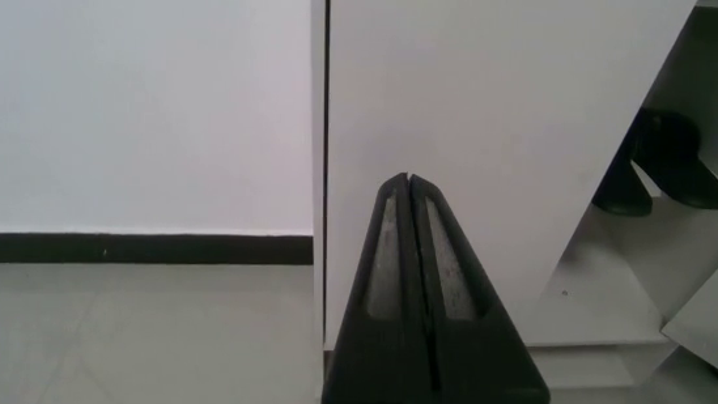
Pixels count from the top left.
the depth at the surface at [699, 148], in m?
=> Looks like 0.583 m.
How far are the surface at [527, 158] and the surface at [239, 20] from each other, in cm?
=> Just about 43.7 cm.
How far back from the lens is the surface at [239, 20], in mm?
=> 601 mm.
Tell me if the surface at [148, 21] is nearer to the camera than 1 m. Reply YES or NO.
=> YES.
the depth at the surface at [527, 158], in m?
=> Estimated at 0.391 m.
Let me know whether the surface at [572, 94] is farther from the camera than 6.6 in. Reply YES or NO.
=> YES.
